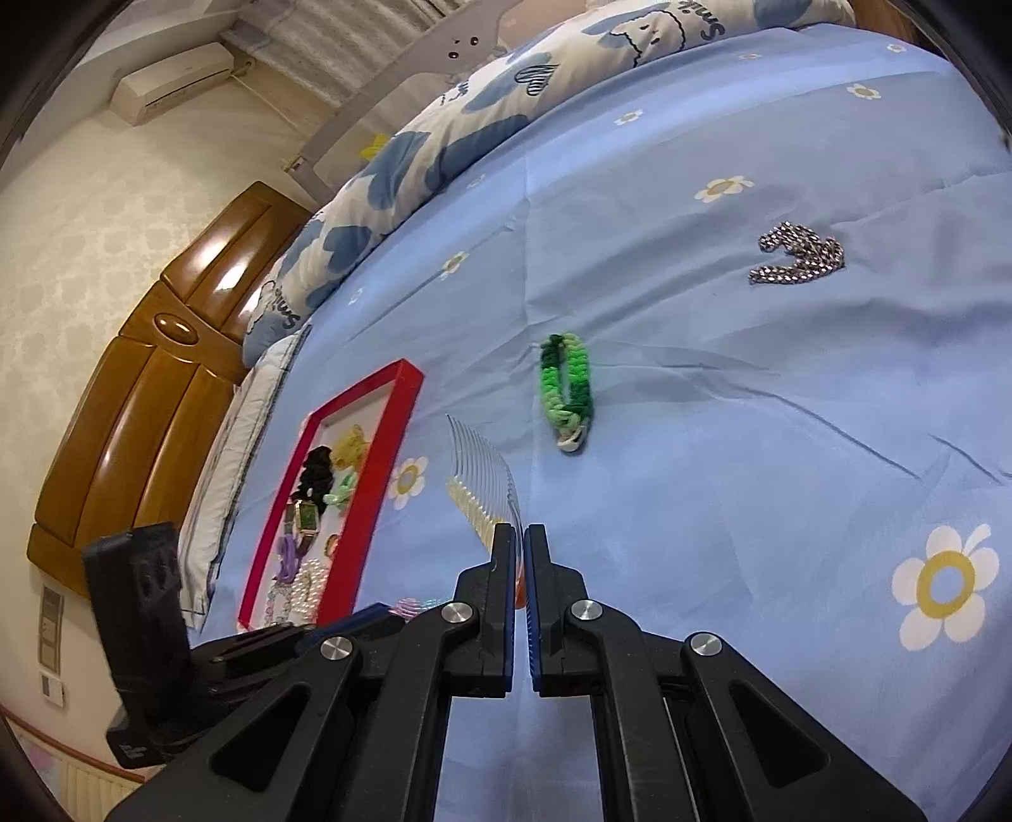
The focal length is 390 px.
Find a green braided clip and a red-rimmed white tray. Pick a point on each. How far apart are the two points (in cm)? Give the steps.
Green braided clip: at (570, 418), depth ~ 20.1 cm
Red-rimmed white tray: at (370, 395), depth ~ 40.4 cm
Difference across the image ~ 18.9 cm
Depth difference = 40.4 - 20.1 = 20.3 cm
Distance = sqrt(difference across the image**2 + depth difference**2) = sqrt(18.9**2 + 20.3**2) = 27.7 cm
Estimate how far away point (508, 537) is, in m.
0.115
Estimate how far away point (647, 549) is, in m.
0.151
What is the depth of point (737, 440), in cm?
14.8
